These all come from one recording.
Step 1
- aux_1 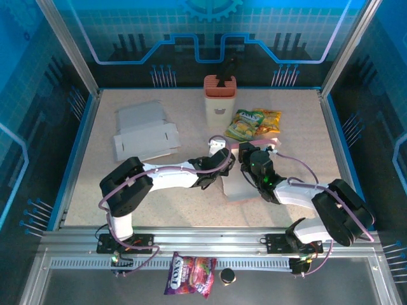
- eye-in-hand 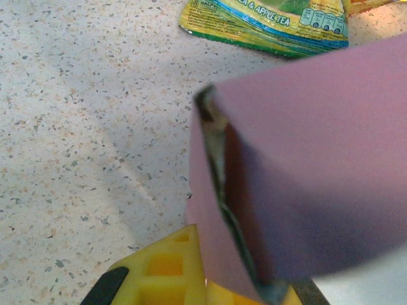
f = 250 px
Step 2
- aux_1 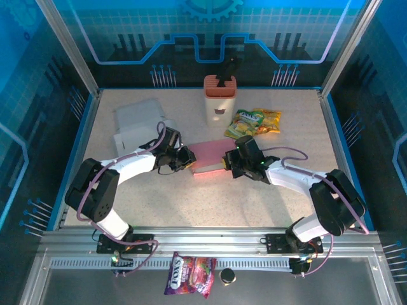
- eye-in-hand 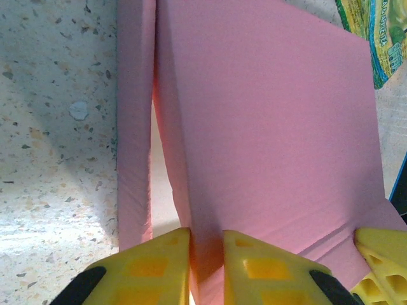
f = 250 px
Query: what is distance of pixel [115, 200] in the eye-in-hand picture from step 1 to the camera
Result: 15.2 cm
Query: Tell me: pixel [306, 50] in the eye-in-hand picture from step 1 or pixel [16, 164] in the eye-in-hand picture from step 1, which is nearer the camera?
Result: pixel [16, 164] in the eye-in-hand picture from step 1
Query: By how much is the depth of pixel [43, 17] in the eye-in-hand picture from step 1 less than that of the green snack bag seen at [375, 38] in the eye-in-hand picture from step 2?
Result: 3.7 cm
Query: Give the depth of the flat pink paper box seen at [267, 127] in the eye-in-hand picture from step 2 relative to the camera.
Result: 11.9 cm
